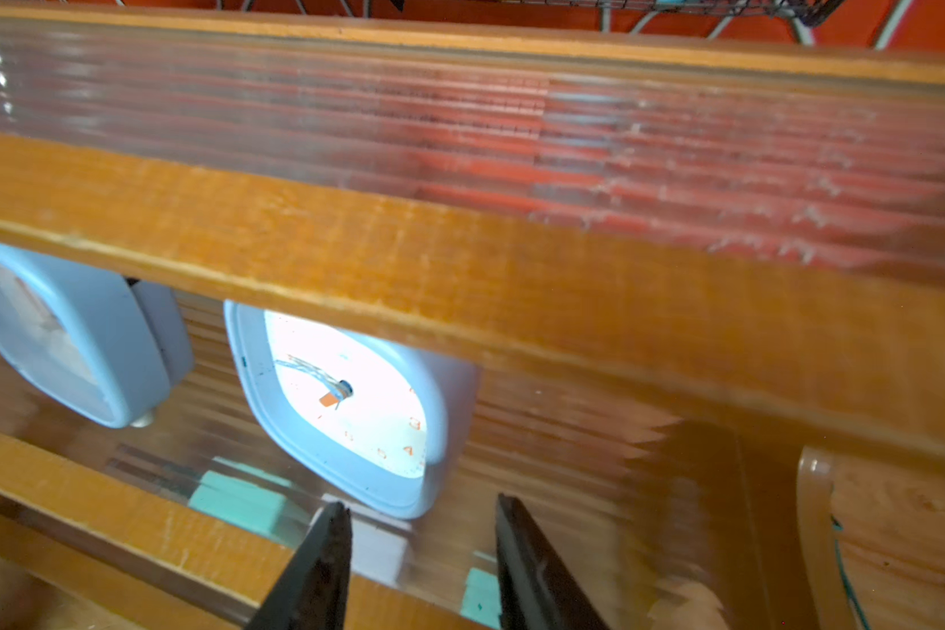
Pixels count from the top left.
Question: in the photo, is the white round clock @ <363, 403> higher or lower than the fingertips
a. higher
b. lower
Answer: a

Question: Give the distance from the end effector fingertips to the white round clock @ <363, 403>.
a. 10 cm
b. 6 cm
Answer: b

